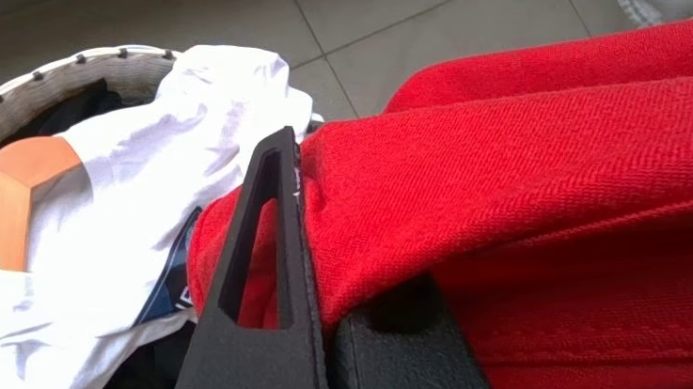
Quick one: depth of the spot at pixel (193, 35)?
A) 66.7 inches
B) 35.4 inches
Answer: B
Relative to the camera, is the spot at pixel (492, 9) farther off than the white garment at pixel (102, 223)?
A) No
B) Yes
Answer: B
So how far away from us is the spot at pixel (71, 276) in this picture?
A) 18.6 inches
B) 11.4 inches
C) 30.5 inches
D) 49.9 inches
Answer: A
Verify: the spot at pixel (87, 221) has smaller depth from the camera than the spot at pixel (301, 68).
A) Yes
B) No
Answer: A
